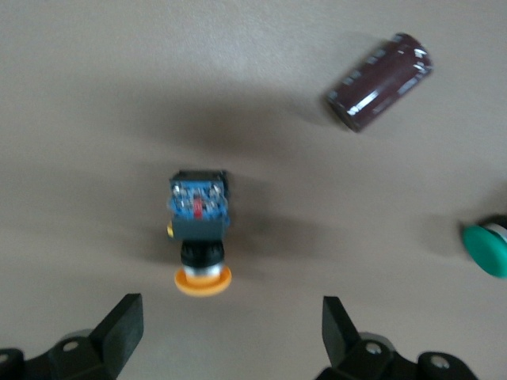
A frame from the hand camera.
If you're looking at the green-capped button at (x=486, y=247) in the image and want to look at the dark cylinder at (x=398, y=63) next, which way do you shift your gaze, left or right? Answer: Left
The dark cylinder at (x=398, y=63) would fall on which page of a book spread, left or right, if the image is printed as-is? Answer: Right
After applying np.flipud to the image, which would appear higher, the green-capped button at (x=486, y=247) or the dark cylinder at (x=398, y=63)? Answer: The green-capped button
